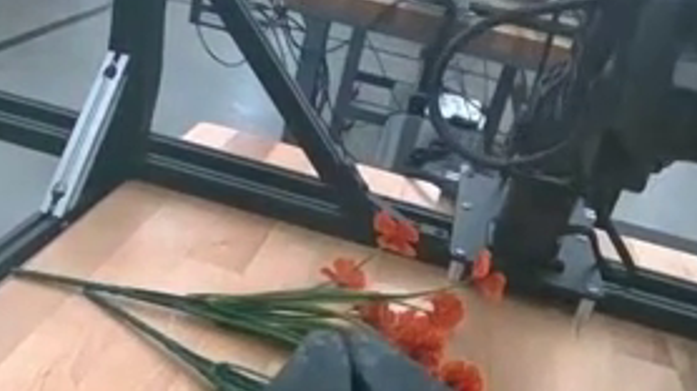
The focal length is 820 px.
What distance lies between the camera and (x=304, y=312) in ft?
1.727

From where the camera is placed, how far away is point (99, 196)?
0.668m

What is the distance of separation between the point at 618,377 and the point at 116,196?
41.4 cm

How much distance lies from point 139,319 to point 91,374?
66 mm

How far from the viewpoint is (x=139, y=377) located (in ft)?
1.509

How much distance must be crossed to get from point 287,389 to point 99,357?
0.415 meters

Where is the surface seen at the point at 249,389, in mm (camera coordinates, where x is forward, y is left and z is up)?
(459, 58, -112)

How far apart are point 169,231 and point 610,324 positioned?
357 millimetres

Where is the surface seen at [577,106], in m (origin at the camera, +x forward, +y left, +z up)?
(0.600, -0.160, 0.062)

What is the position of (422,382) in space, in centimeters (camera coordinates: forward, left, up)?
(9.1, -0.8, -2.1)

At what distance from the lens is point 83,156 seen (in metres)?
0.643

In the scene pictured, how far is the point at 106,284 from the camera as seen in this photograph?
543 mm

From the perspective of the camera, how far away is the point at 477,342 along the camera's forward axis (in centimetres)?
59.0

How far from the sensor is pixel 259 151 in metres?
0.801

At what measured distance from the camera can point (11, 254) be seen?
543 millimetres

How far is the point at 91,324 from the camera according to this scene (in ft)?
1.629
